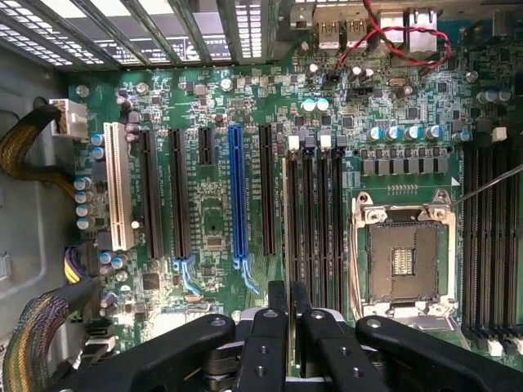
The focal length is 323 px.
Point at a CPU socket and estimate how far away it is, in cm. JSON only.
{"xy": [405, 261], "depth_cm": 22.9}
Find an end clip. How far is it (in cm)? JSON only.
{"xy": [294, 144], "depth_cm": 20.7}
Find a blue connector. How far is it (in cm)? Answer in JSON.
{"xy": [238, 197], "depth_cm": 21.7}
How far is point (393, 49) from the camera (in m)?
0.198
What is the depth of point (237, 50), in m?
0.192
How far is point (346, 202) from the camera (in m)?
0.226
